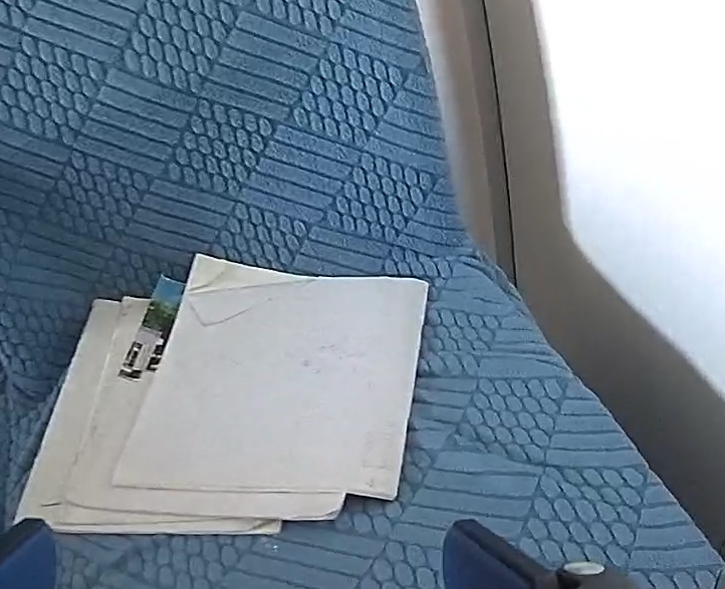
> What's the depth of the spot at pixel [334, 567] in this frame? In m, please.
Somewhere near 0.357 metres.
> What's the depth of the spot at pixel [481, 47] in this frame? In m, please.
Somewhere near 0.615 metres.
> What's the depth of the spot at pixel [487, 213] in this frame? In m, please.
Somewhere near 0.706 metres.
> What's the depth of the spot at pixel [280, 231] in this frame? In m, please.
Somewhere near 0.530 metres.
